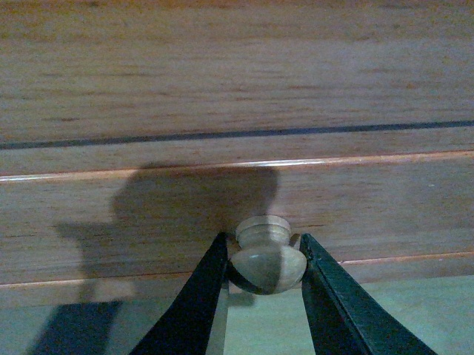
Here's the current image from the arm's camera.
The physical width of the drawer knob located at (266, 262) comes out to 0.019 metres.
